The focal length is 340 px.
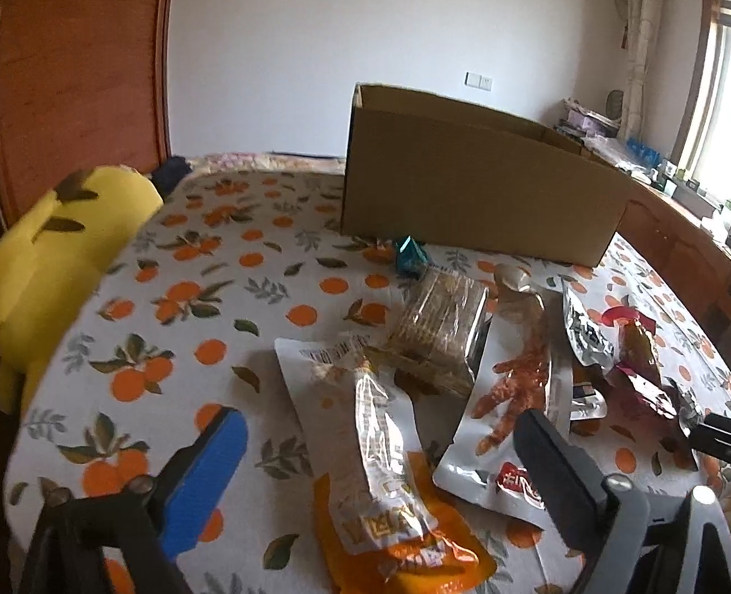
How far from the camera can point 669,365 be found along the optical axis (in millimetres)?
229

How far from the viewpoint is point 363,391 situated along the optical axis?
16.1 cm

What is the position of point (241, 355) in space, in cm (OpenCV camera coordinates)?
(-7.5, 3.4, 19.6)

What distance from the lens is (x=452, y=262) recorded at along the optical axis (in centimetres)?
30.3

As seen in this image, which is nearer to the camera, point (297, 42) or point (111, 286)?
point (111, 286)

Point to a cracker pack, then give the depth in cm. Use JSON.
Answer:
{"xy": [438, 331], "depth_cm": 18.4}

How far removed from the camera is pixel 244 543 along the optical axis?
113 mm

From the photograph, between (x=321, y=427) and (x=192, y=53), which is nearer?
(x=321, y=427)

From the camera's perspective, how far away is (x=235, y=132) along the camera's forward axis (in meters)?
1.795

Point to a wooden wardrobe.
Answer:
(67, 63)

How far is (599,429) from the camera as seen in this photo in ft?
0.578

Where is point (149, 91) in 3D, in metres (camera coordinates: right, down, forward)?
(-0.664, -0.632, 0.751)

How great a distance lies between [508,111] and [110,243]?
2.176m

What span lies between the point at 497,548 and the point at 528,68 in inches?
91.93

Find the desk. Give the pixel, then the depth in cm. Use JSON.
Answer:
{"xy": [173, 303], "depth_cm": 22.2}

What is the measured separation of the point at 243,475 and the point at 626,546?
15.4cm

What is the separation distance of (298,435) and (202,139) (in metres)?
2.167

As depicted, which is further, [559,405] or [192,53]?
[192,53]

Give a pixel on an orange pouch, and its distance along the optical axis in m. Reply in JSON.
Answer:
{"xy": [402, 554], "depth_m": 0.105}

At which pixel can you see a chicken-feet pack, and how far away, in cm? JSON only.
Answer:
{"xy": [519, 398], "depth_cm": 16.4}

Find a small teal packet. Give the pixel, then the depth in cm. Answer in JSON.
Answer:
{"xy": [409, 255], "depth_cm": 27.0}

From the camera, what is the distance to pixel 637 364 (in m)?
0.194

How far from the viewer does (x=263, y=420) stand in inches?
6.49
